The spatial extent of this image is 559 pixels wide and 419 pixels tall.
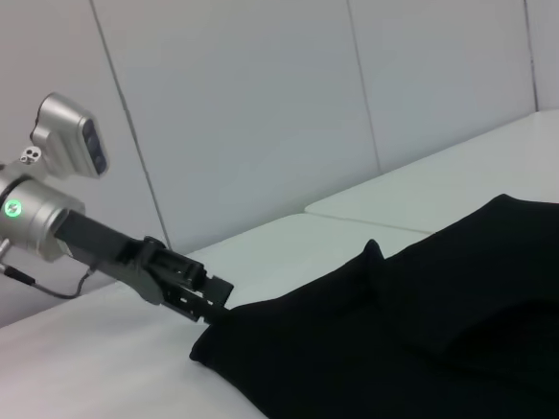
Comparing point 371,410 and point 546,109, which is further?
point 546,109

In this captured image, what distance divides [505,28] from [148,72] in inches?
26.61

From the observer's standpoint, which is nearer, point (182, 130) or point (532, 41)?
point (182, 130)

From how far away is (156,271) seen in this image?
511 millimetres

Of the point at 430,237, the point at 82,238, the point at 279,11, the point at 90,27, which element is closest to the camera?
the point at 82,238

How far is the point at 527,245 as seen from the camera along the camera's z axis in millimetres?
543

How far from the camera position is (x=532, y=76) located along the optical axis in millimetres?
1125

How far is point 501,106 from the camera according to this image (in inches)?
43.34

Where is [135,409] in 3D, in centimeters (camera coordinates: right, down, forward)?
(-10.7, 15.0, 43.8)

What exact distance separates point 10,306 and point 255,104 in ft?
1.389

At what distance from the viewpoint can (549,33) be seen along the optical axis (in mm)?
1070

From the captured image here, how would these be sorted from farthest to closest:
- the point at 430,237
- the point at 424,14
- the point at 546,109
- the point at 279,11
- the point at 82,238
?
the point at 546,109
the point at 424,14
the point at 279,11
the point at 430,237
the point at 82,238

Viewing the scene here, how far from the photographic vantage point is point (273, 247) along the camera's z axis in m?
0.739

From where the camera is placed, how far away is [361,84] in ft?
3.083

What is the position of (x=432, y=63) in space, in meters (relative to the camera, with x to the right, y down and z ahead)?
(0.264, -0.251, 1.004)

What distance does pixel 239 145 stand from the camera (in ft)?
2.793

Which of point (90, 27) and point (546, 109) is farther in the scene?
point (546, 109)

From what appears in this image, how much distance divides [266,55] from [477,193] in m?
0.357

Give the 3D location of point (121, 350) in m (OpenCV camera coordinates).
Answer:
(-0.149, 0.133, 0.552)

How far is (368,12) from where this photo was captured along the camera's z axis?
926mm

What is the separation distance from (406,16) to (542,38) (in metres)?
0.305

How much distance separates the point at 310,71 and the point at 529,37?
48.8 cm

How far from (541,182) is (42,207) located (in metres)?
0.572
